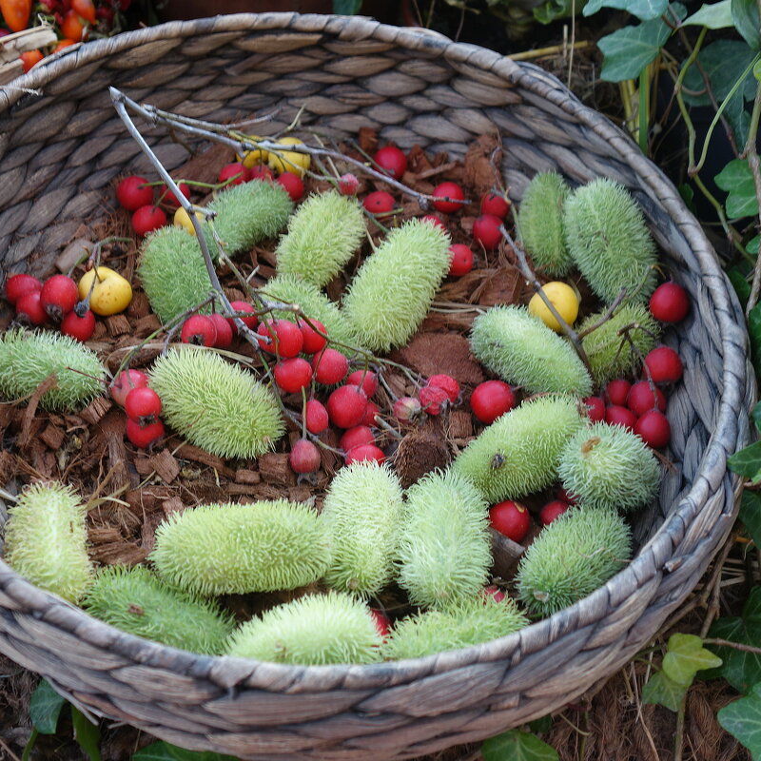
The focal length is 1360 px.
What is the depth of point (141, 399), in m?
0.547
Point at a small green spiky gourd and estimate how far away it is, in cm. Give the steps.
Pixel: (242, 548)
Edge pixels: (150, 555), (328, 543)
Size in pixels = √((328 - 150)² + (555 - 543)²) = 178 px
Actual size ≈ 6.6 cm
Depth = focal length · actual size / size in pixels = 1360 · 6.6 / 178 = 50.4 cm
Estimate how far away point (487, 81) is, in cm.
62.8
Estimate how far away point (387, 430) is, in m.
0.579
